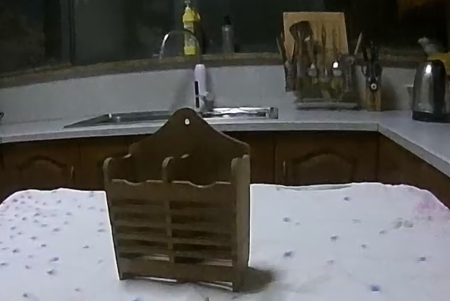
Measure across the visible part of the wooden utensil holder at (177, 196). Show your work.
True size ≈ 18.7 cm
Edge pixels: (175, 279), (177, 111)
Apparent size = √((177 − 175)² + (279 − 111)²) = 168 px
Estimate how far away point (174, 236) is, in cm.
45.5
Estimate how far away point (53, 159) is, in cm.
154.8
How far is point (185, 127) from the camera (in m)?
0.484
